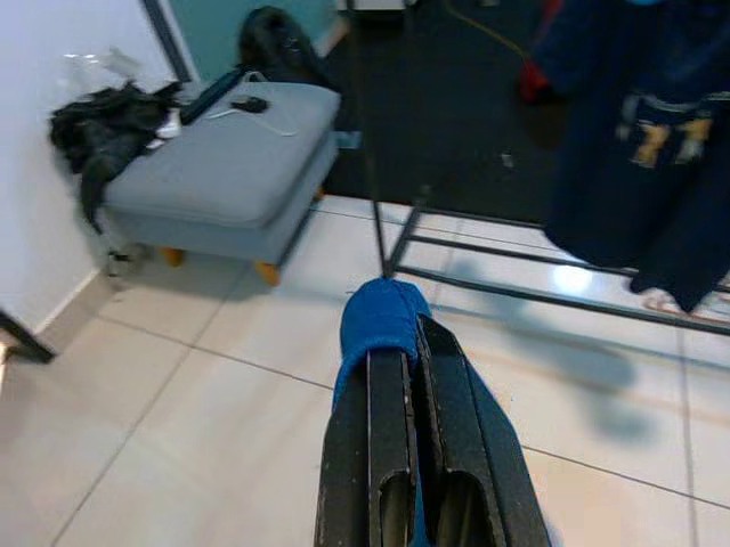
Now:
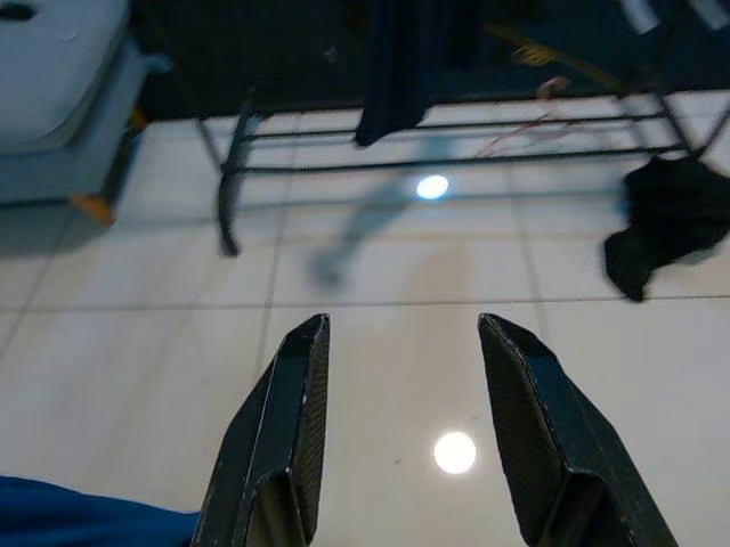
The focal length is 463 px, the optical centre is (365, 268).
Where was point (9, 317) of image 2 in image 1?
[181, 350]
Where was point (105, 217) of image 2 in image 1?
[272, 278]
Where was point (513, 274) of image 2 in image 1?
[668, 455]
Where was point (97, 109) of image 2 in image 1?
[293, 194]
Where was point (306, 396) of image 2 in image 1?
on the gripper
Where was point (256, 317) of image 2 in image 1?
hidden
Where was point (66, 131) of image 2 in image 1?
[267, 216]
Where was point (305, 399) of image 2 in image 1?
on the gripper
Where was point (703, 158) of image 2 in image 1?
out of view
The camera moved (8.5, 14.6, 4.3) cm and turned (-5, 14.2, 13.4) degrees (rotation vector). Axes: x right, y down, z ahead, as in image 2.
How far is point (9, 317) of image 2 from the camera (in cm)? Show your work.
In image 1: (181, 350)
Lens distortion: small
With the camera's turn undone = (181, 350) rotated by (5, -14.2, -13.4) degrees = (60, 377)
Disparity in y = 377 - 317 = 60 px
Pixels from centre = 377 - 268 = 109 px
Depth = (focal length * move down - pixels from centre * move ahead) / disparity = (463 * 14.6 - 109 * 4.3) / 60 = (6759.8 - 468.7) / 60 = 6291.1 / 60 = 104.9 cm
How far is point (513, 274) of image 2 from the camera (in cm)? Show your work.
In image 1: (668, 455)
Lens distortion: small
With the camera's turn undone = (668, 455) rotated by (5, -14.2, -13.4) degrees = (545, 339)
Disparity in y = 339 - 274 = 65 px
Pixels from centre = 339 - 268 = 71 px
Depth = (focal length * move down - pixels from centre * move ahead) / disparity = (463 * 14.6 - 71 * 4.3) / 65 = (6759.8 - 305.3) / 65 = 6454.5 / 65 = 99.3 cm
